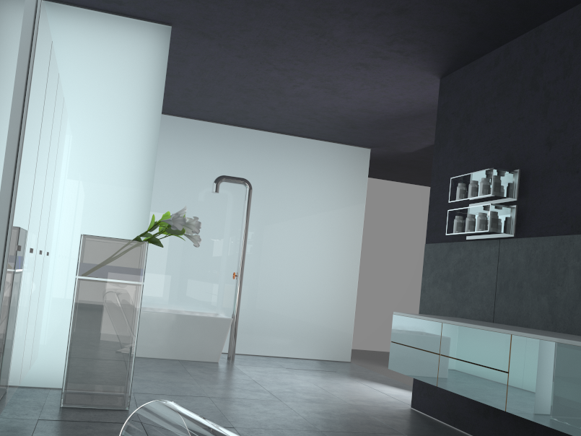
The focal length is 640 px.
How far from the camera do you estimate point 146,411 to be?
177 centimetres

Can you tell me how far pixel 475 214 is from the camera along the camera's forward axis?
21.0 ft

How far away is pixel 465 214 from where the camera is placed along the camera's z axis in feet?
21.4

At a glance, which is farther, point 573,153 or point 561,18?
point 561,18

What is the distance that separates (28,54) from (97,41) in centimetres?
344

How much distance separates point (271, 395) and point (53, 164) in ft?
11.6

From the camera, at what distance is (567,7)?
18.0 feet

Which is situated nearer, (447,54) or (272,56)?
(447,54)

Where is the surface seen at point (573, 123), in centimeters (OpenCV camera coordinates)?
(229, -77, 527)

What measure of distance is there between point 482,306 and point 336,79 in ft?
11.0

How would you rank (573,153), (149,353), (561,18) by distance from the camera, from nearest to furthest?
(573,153), (561,18), (149,353)

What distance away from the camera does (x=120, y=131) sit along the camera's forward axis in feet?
21.2

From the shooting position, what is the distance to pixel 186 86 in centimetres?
883

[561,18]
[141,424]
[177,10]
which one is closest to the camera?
[141,424]

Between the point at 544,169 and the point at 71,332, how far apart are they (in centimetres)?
429

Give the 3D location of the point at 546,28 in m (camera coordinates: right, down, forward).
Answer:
(2.26, -1.67, 5.78)

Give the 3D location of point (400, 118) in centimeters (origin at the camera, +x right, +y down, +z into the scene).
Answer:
(160, -143, 937)

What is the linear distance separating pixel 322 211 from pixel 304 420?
5.59 metres

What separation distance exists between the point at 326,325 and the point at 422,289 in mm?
3980

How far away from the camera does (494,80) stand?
6.46 metres

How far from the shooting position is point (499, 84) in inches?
250

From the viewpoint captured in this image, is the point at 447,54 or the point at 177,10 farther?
the point at 447,54

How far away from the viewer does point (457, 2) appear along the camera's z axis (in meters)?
5.59
